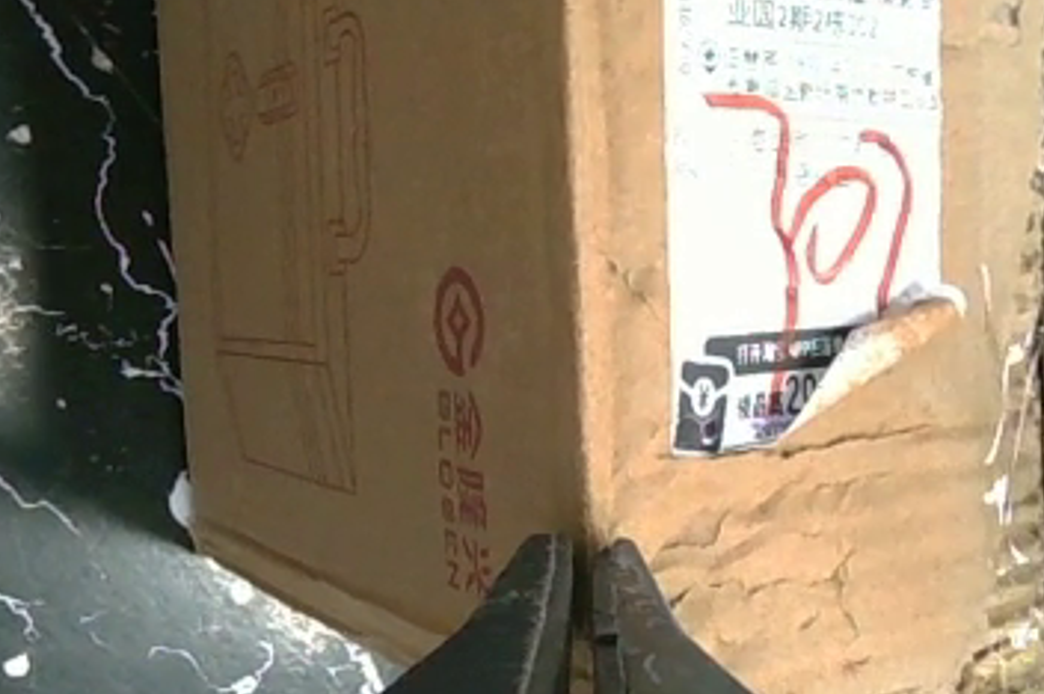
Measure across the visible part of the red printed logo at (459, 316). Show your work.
Actual span ≈ 1.5 cm
Endpoints: (459, 268), (459, 375)
Span in the image = 375 − 268 = 107 px
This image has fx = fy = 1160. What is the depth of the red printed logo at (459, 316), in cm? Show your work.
Depth = focal length × actual span ÷ span in the image = 1160 × 1.5 ÷ 107 = 16.3 cm
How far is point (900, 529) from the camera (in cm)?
17.2
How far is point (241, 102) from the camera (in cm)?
23.5
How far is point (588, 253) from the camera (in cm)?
13.7
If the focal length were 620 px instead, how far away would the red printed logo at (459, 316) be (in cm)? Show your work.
Depth = focal length × actual span ÷ span in the image = 620 × 1.5 ÷ 107 = 8.7 cm
